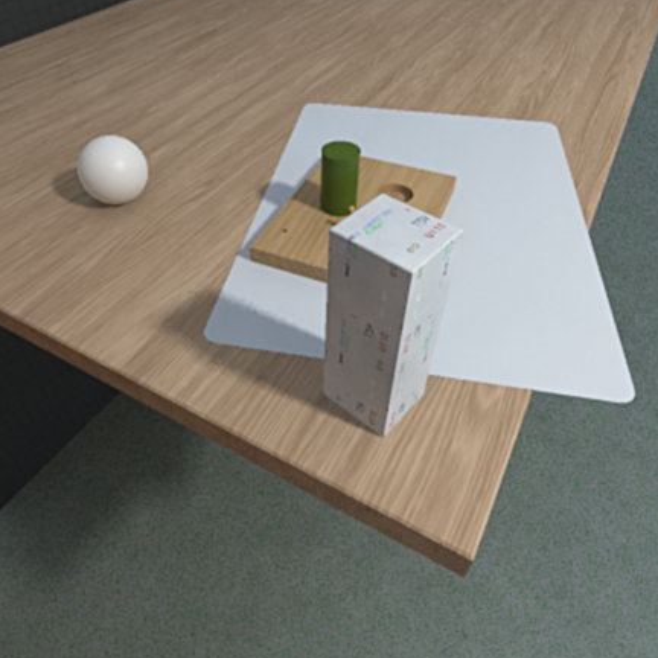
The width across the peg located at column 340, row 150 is 3.6 centimetres.
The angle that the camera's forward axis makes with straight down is 43°.
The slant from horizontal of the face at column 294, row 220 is 0°.
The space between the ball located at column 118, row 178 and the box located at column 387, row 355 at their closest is 28.8 centimetres.
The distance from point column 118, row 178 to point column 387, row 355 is 34.3 centimetres.
